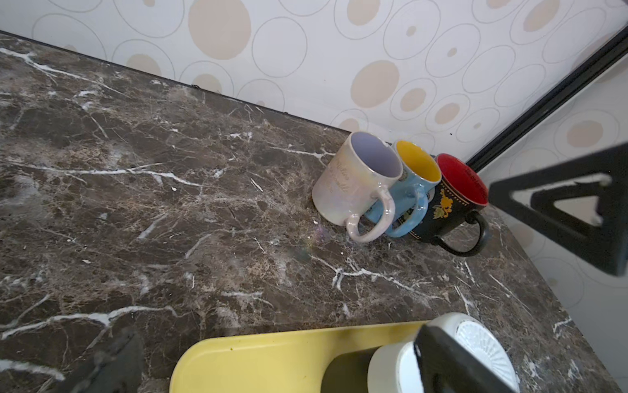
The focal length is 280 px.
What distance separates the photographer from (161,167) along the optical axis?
349mm

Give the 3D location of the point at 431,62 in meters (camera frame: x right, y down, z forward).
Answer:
(0.239, -0.260, 0.601)

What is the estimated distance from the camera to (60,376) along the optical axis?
0.199 meters

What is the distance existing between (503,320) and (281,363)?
0.409 metres

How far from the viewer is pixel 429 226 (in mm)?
498

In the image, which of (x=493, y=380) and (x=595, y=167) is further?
(x=595, y=167)

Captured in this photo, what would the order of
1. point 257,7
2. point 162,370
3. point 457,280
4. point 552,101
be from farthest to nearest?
point 552,101 → point 457,280 → point 257,7 → point 162,370

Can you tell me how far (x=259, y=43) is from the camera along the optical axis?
0.489 m

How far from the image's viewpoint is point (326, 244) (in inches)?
16.26

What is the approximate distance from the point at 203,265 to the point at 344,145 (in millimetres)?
230

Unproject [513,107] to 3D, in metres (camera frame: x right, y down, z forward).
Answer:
(0.488, -0.209, 0.750)

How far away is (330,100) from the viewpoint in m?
0.617

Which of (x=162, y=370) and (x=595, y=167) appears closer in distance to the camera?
(x=595, y=167)

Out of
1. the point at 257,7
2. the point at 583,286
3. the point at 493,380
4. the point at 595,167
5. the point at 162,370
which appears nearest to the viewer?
the point at 493,380

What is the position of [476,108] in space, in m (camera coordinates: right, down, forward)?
(0.391, -0.203, 0.728)

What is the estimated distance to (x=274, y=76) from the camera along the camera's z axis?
1.783ft

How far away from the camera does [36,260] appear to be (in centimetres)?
22.8

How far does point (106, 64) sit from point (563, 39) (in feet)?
2.871

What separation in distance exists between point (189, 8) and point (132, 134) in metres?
0.221

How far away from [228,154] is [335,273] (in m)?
0.230

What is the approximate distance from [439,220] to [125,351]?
0.483 m

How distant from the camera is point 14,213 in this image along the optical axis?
23.8 centimetres
